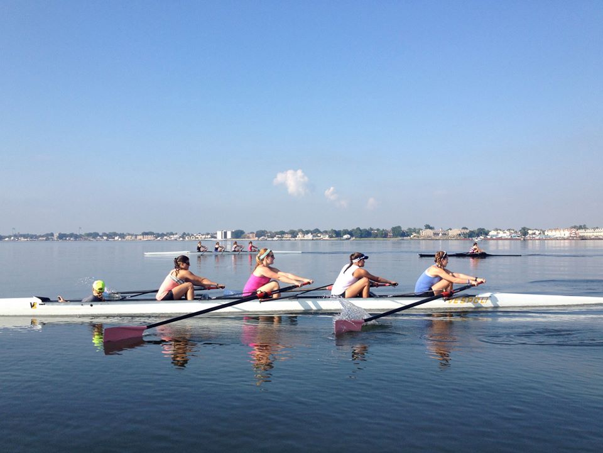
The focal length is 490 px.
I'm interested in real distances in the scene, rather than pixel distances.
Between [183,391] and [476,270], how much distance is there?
1244 inches

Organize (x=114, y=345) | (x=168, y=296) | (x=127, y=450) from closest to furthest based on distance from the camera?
(x=127, y=450)
(x=114, y=345)
(x=168, y=296)

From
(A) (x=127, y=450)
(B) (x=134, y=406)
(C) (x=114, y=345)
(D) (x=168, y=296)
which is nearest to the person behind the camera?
(A) (x=127, y=450)

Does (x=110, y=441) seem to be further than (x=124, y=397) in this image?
No

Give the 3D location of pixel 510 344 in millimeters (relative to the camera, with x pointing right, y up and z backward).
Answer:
(4442, -2497, -10484)

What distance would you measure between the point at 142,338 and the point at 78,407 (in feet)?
15.3

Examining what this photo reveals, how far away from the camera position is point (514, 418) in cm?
637

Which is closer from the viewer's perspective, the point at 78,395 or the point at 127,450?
the point at 127,450

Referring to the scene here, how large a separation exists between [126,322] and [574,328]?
459 inches

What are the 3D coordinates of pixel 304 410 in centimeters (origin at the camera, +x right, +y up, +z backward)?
(4, -250, -673)

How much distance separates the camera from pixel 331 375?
8312 mm

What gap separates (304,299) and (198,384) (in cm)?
724

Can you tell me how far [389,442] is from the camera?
5.74 m

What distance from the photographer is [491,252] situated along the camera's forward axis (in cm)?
7450

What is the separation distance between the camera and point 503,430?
6.01 metres

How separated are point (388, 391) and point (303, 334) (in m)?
4.62

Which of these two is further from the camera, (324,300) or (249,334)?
(324,300)

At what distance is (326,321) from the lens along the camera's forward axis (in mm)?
13609

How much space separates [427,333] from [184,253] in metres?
49.1

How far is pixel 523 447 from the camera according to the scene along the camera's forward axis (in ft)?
18.3

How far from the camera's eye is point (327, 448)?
18.4 feet

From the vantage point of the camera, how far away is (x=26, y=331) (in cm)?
1262

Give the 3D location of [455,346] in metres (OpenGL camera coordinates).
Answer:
(3.23, -2.51, -10.36)
